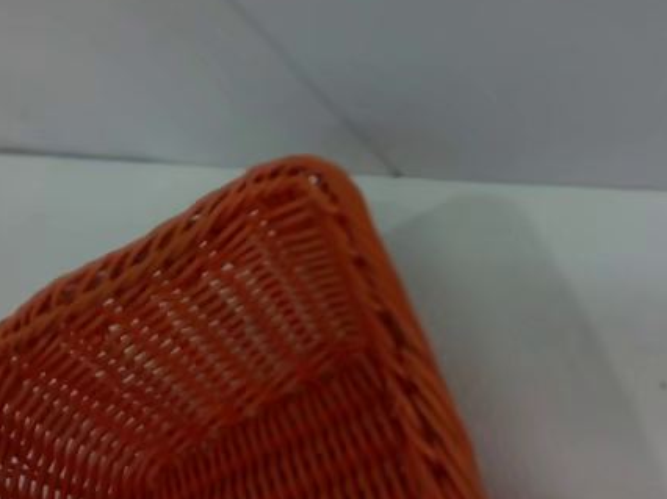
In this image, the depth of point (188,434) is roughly 41.7 centimetres.
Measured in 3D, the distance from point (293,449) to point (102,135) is 26.7 centimetres.
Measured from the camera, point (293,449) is 38.5 centimetres away.
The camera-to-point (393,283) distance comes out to 29.4 centimetres.
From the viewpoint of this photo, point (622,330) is 35.7 centimetres away.
